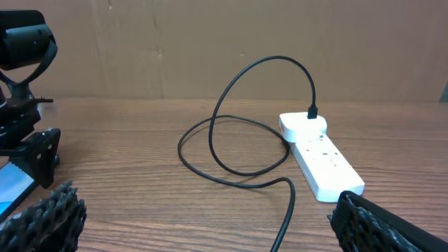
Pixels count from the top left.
1. What's the straight-line gap from fingertip to the white power strip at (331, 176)?
30.0cm
